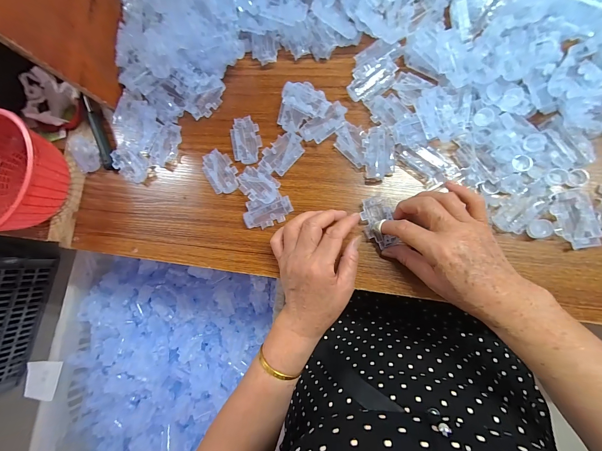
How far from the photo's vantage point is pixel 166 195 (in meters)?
0.404

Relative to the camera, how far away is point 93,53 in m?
0.384

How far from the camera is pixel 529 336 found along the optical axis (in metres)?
0.240

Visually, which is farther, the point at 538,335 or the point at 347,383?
the point at 347,383

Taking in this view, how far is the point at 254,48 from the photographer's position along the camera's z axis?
39.1 cm

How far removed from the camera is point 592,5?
0.945ft

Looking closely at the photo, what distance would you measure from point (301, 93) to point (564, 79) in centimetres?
31.2

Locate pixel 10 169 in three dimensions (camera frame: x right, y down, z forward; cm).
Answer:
(-51.2, -9.8, 45.5)

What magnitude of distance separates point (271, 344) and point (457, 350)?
0.265 m

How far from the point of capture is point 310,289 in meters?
0.286

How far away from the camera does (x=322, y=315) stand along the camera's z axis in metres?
0.293

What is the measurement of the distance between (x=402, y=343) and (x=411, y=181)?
0.763 feet

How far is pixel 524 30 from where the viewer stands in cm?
31.8

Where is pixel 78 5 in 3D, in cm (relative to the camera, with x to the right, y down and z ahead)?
(-31.3, -30.9, 36.2)

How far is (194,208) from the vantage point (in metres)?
0.391

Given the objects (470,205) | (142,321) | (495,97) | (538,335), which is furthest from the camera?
(142,321)

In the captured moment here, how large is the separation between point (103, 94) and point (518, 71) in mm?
572

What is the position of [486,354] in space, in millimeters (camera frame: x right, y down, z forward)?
(278, 192, 386)

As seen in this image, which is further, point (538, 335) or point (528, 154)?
point (528, 154)

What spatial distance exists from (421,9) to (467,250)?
349 mm

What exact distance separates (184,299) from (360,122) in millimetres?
632

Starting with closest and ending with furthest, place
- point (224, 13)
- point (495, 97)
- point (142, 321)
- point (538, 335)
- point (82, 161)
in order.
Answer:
point (538, 335) → point (495, 97) → point (224, 13) → point (82, 161) → point (142, 321)

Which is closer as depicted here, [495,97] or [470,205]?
[470,205]
